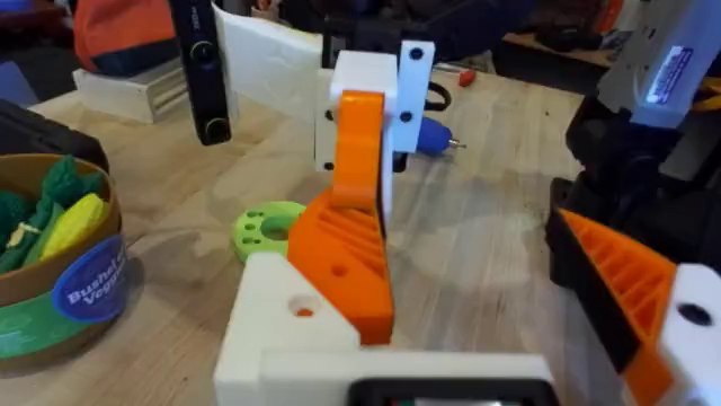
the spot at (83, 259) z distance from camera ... 25.7 cm
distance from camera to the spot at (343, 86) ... 18.7 cm
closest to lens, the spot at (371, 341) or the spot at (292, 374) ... The spot at (292, 374)
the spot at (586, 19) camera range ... 187.9 cm
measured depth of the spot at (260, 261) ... 15.3 cm
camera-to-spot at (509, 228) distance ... 46.6 cm
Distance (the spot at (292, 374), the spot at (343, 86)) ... 12.9 cm
